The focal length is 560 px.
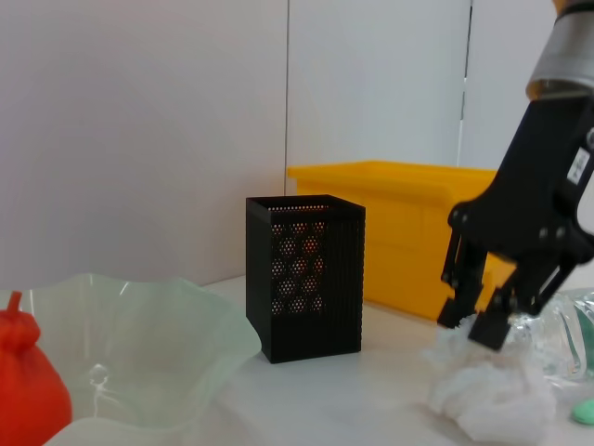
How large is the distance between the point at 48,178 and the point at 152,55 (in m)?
0.137

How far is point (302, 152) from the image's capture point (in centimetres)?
63.7

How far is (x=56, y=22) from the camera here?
419 millimetres

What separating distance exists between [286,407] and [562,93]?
8.99 inches

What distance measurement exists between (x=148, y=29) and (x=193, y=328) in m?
0.262

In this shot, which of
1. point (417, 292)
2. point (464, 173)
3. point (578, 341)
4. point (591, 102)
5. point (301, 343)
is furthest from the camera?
point (464, 173)

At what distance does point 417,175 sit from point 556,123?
31.8 centimetres

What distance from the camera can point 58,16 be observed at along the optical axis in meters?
0.420

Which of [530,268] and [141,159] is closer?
[530,268]

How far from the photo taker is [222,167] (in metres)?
0.553

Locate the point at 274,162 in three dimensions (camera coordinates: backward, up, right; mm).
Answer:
(-606, 68, -18)

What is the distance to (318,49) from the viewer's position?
0.635 m

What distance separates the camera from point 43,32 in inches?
16.29

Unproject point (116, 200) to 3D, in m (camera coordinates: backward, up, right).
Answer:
(-0.473, 0.021, -0.145)

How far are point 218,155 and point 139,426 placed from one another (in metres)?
0.295

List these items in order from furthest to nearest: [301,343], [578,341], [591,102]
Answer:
[301,343] > [578,341] > [591,102]

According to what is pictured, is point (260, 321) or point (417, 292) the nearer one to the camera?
point (260, 321)

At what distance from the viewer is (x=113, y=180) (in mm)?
470

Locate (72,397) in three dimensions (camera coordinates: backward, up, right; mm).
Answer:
(-342, -103, -130)

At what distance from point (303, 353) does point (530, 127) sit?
0.210 m

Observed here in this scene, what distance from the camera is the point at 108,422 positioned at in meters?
0.228

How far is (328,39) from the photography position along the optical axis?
644mm

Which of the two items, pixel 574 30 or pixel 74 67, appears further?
pixel 74 67
